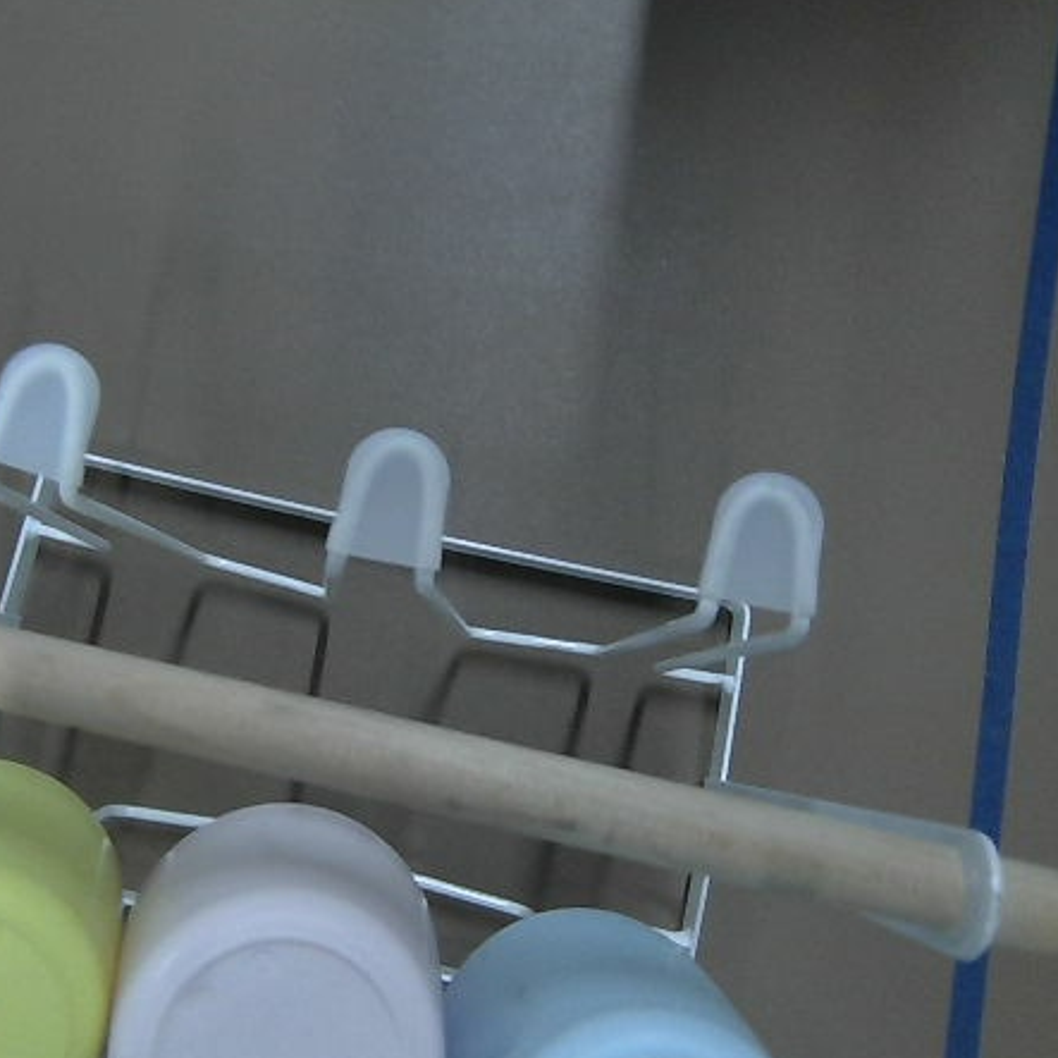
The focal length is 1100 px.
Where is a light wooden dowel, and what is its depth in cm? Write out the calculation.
Position in the image: (614, 813)
Endpoints: (310, 783), (329, 703)
Size in the image = √((329 - 310)² + (783 - 703)²) = 82 px
Real size ≈ 1.3 cm
Distance = focal length · real size / size in the image = 1100 · 1.3 / 82 = 17.4 cm
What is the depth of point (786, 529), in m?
0.199
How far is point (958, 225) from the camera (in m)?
0.375
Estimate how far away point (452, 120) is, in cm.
38.4
